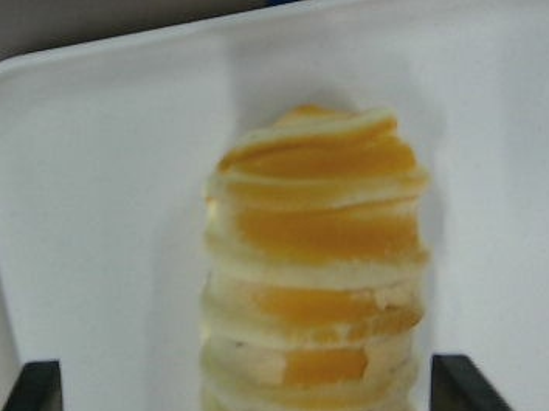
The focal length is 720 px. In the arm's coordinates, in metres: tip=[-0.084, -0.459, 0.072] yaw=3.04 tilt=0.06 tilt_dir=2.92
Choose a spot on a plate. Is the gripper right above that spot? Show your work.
Plate: pixel (529, 72)
Where the gripper would land: (222, 309)
Offset right in the picture ≈ 0.103 m
Offset up in the picture ≈ 0.064 m
Picture right, in the arm's axes = (cos(yaw), sin(yaw)) = (cos(3.04), sin(3.04)) = (-0.995, 0.101)
Picture up, in the arm's axes = (-sin(yaw), cos(yaw)) = (-0.101, -0.995)
Move = offset right × picture right + offset up × picture up = 0.103 × (-0.995, 0.101) + 0.064 × (-0.101, -0.995) = (-0.109, -0.053) m
Target = tip + move = (-0.084, -0.459) + (-0.109, -0.053) = (-0.193, -0.512) m
Distance to move = √((-0.109)² + (-0.053)²) = 0.121 m
Lined up (within 0.02 m)? 0.121 ≥ 0.02, so no
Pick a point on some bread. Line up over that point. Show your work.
Bread: pixel (312, 238)
Where the gripper would land: (222, 309)
Offset right in the picture ≈ 0.025 m
Offset up in the picture ≈ 0.023 m
Picture right, in the arm's axes = (cos(yaw), sin(yaw)) = (cos(3.04), sin(3.04)) = (-0.995, 0.101)
Picture up, in the arm's axes = (-sin(yaw), cos(yaw)) = (-0.101, -0.995)
Move = offset right × picture right + offset up × picture up = 0.025 × (-0.995, 0.101) + 0.023 × (-0.101, -0.995) = (-0.027, -0.020) m
Target = tip + move = (-0.084, -0.459) + (-0.027, -0.020) = (-0.111, -0.479) m
Distance to move = √((-0.027)² + (-0.020)²) = 0.034 m
Lined up before the move (within 0.02 m)? 0.034 ≥ 0.02, so no
